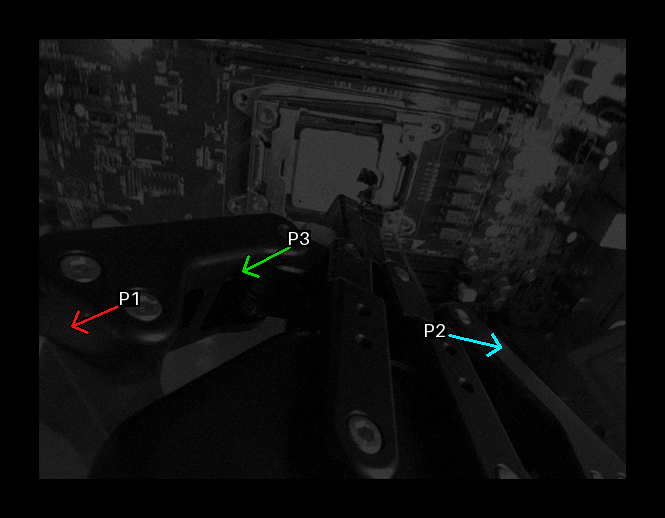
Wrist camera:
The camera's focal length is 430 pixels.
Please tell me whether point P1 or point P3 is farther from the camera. That would be point P3.
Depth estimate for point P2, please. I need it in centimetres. Close to 11.3cm.
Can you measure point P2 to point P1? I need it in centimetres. ~9.7cm
